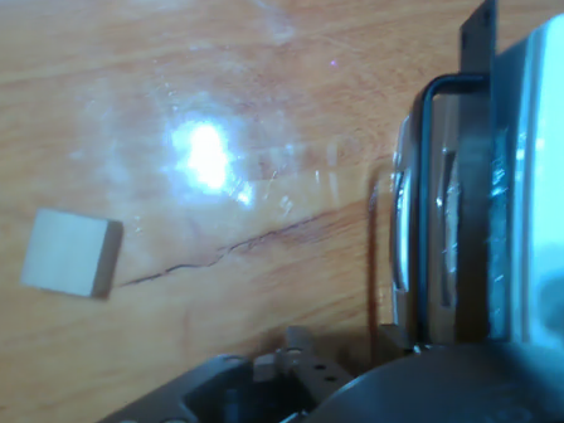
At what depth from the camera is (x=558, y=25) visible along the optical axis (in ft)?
0.762

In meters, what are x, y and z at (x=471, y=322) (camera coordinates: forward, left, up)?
(0.269, -0.087, -0.051)

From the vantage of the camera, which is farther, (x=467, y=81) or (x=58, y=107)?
(x=58, y=107)

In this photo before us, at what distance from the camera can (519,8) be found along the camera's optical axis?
443mm

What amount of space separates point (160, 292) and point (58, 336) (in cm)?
7.9

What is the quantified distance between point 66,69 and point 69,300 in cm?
16.9

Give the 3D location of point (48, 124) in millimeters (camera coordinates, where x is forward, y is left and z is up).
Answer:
(408, 171, 64)

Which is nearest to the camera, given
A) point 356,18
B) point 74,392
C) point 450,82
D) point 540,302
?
point 540,302

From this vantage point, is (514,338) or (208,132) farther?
(208,132)

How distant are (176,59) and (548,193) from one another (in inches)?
11.07

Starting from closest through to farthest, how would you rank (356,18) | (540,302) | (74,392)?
1. (540,302)
2. (74,392)
3. (356,18)

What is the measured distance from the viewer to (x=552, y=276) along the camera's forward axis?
23.1 centimetres

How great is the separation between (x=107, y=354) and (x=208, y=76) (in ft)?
0.711

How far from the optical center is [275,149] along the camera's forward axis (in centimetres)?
42.3

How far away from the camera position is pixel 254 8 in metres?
0.425

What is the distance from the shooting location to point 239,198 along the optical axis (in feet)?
1.376

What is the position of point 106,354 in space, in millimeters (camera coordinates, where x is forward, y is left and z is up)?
(407, 127, -104)

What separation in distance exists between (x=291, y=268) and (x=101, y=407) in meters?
0.170

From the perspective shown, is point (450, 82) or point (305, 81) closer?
point (450, 82)

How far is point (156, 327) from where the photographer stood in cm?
41.1

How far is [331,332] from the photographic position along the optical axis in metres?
0.423

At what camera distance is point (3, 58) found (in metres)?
0.407

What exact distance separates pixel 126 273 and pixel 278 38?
208mm
